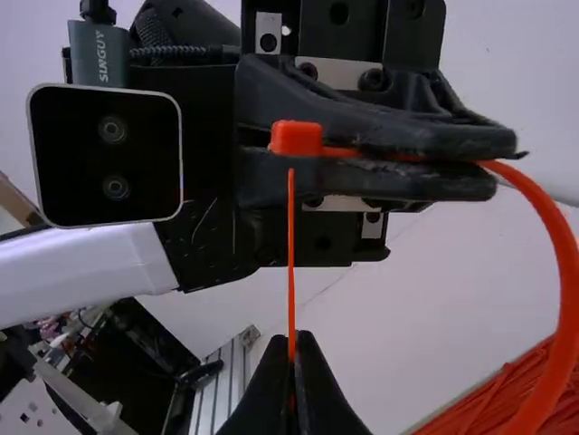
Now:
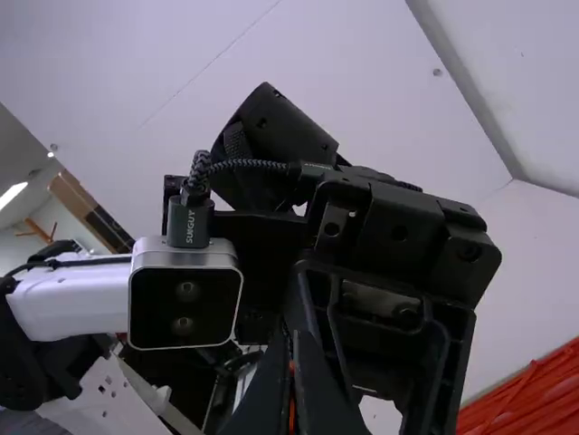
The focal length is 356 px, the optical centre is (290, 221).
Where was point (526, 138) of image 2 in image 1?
hidden
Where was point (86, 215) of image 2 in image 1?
[28, 215]
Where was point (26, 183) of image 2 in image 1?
out of view
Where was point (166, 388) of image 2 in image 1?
[117, 404]
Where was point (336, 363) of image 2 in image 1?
on the gripper
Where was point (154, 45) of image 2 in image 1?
hidden
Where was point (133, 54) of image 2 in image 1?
hidden
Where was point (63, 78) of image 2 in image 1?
out of view
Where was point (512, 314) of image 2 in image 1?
[482, 315]
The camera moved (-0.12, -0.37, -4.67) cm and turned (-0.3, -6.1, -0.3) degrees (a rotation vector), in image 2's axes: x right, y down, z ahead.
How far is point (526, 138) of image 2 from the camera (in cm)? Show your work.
Match in image 1: hidden, so can't triangulate
Depth ≈ 70.0 cm
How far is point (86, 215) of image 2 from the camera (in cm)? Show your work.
Match in image 1: (28, 215)
Lens distortion: small
Corrected for the turn = (28, 215) rotated by (0.3, 6.1, 0.3) degrees = (82, 212)
Parallax in x = 82 − 86 = -4 px, too small to triangulate
Depth ≈ 263.5 cm
